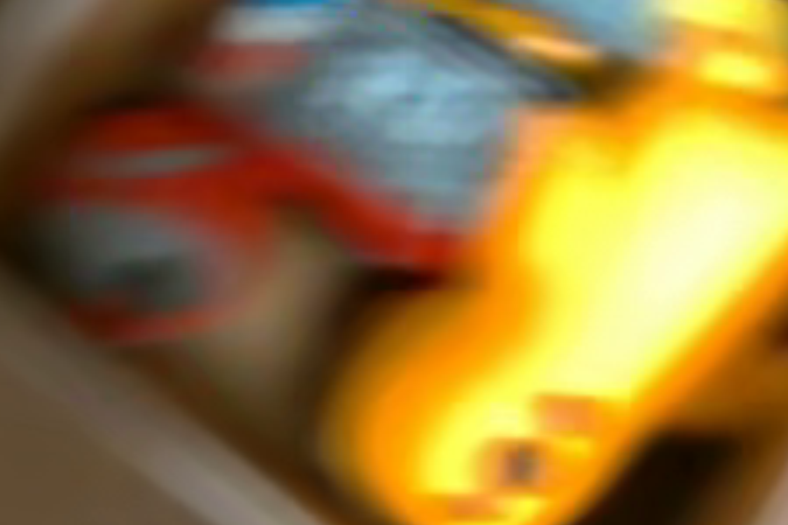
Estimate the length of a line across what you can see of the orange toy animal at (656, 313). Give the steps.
Actual span ~ 7.7 cm
Edge pixels: (506, 197), (767, 398)
Span in pixels = sqrt((767 - 506)**2 + (398 - 197)**2) = 329 px
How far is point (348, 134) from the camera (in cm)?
25.8
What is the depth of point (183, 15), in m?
0.304
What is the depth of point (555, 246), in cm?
24.7
